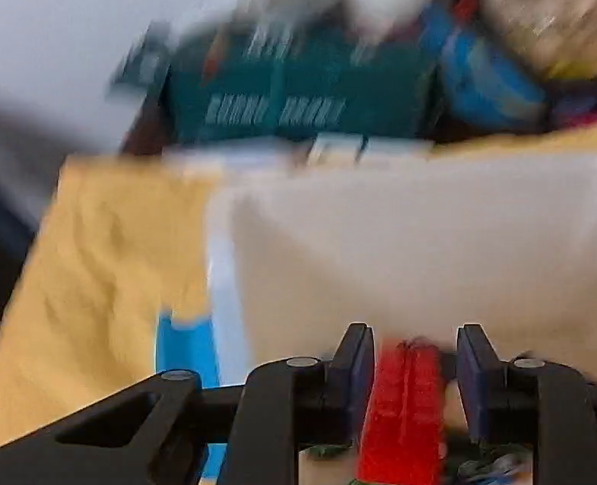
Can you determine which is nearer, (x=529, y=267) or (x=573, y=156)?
(x=573, y=156)

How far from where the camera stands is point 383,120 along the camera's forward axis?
1.734ft

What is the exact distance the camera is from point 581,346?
0.346 m

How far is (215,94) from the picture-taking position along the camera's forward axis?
1.687 feet

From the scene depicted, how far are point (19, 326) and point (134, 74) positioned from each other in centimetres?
30.4

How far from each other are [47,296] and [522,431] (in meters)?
0.327

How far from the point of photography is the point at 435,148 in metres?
0.550

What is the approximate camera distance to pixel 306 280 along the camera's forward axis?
28.9 centimetres

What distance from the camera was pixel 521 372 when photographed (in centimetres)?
9.6

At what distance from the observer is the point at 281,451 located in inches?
3.00

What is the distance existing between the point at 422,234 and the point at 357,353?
0.183m

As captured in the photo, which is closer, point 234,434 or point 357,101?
point 234,434

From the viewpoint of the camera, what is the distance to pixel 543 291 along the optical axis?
0.337m

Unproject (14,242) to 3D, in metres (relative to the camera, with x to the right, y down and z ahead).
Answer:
(-0.369, 0.005, 0.666)

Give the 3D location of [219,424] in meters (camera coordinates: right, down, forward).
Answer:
(-0.015, 0.032, 0.097)

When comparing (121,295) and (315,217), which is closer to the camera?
(315,217)

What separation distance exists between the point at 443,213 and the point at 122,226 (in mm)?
232
